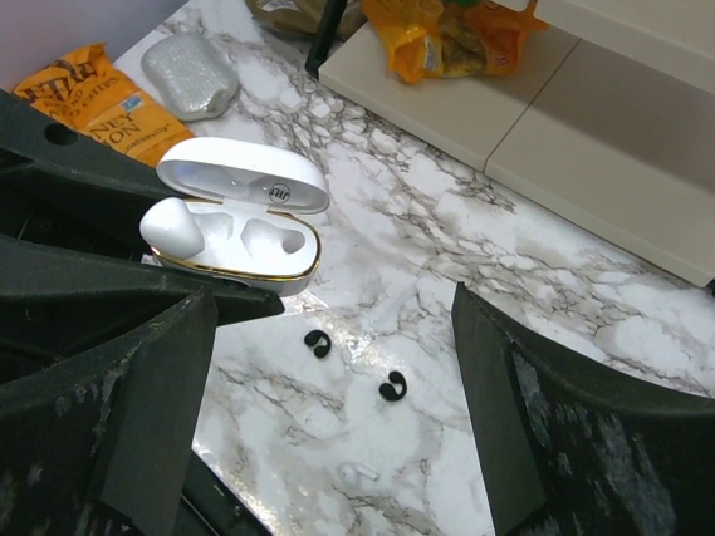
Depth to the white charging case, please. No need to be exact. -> 0.15 m
